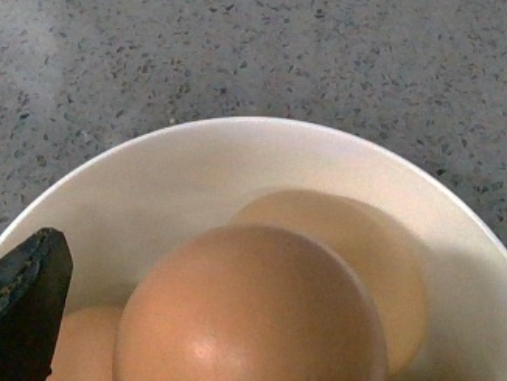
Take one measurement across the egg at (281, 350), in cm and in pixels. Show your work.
Real size ≈ 4.0 cm
Edge pixels: (115, 350), (384, 350)
Size in pixels = 384 − 115 = 269 px
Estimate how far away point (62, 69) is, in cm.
21.8
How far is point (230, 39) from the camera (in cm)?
22.9
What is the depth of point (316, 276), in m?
0.09
